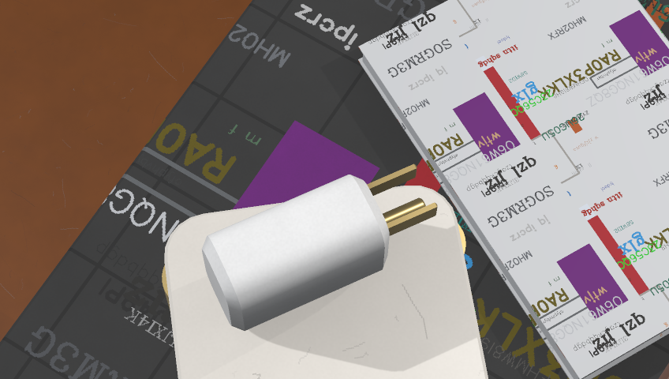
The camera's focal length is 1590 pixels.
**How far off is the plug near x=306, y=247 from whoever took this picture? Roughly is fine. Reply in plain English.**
Around 42 cm.

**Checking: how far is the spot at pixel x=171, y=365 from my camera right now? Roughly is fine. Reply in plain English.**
About 75 cm from the camera.

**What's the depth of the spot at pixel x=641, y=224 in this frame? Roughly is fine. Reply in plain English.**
Estimated at 76 cm.

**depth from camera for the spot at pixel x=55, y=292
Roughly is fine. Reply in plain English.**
It's about 76 cm away.

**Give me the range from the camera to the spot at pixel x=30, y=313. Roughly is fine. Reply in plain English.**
76 cm from the camera.

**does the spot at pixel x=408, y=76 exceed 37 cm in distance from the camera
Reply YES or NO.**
YES.

